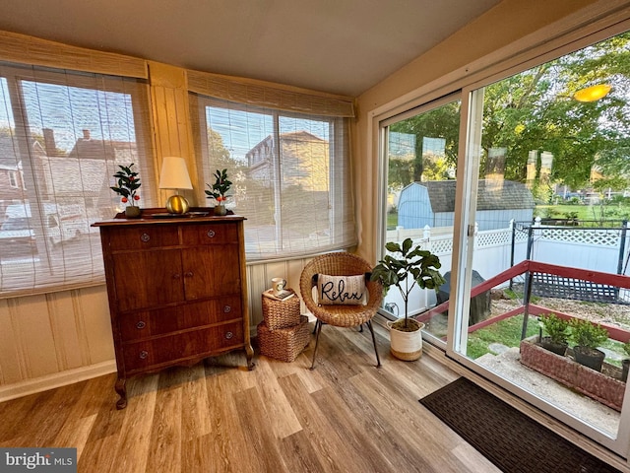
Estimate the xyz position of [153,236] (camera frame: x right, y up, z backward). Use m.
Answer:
(-0.99, 0.00, -1.51)

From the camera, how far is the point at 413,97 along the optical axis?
1979mm

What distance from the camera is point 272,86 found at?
2.17 meters

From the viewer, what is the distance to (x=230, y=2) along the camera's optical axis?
1.32 meters

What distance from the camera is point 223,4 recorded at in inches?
52.4

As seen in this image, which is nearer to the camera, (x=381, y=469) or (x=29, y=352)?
(x=381, y=469)

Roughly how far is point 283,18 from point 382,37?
0.67 meters

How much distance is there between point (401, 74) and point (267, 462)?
9.04 ft

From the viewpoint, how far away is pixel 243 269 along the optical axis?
1.76m

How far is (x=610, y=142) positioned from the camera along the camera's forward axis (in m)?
1.19

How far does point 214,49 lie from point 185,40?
0.18 meters

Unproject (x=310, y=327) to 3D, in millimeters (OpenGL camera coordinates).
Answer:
(-43, -887, -2424)

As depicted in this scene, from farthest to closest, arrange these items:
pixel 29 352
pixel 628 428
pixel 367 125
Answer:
pixel 367 125 > pixel 29 352 > pixel 628 428

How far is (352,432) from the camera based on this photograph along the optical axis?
4.49 feet

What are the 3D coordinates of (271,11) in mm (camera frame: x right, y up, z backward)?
(-245, 1260, -1395)

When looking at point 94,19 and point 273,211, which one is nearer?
point 94,19

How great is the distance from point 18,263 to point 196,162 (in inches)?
50.0

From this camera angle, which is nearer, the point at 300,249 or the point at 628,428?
the point at 628,428

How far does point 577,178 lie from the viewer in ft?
4.30

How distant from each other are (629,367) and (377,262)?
1698 millimetres

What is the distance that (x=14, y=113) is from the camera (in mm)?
1508

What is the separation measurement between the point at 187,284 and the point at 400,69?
2.33 meters

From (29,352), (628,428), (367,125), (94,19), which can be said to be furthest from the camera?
(367,125)
